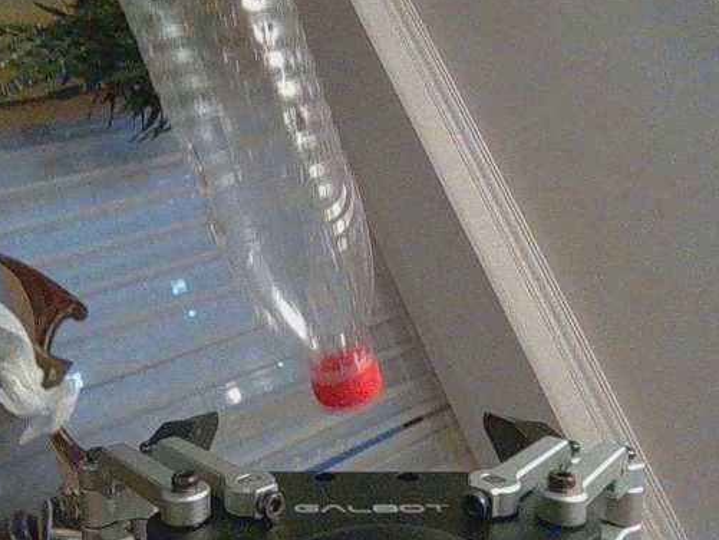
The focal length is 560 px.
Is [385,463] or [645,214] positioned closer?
[645,214]

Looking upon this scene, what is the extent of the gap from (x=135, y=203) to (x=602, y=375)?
2.228 meters

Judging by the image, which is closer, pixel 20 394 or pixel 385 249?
pixel 20 394

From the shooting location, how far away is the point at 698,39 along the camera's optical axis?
1.594m

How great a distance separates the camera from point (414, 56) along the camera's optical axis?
247.3 cm

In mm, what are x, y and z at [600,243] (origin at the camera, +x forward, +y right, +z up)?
(2014, 839, 90)

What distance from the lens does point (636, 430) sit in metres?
2.082

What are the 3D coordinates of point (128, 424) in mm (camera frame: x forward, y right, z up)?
(2383, -1016, -680)

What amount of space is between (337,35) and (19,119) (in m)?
1.572

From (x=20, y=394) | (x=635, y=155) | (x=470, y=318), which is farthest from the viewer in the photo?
(x=470, y=318)

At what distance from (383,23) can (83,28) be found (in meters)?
1.218

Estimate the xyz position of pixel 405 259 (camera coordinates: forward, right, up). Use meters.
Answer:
(2.722, 0.217, 0.049)

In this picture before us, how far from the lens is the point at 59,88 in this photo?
7.357ft

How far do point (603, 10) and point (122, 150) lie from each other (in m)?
2.199

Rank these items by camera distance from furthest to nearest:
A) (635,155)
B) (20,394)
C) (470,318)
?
(470,318) → (635,155) → (20,394)

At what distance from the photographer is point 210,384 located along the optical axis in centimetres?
256.3

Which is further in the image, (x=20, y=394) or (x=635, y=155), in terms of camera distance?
(x=635, y=155)

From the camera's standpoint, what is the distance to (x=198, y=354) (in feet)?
8.513

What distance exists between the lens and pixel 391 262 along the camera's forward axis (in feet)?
9.368

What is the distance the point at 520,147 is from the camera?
2.216 m

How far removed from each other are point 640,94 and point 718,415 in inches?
40.38

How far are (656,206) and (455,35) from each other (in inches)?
42.33

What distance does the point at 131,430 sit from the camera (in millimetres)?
2376
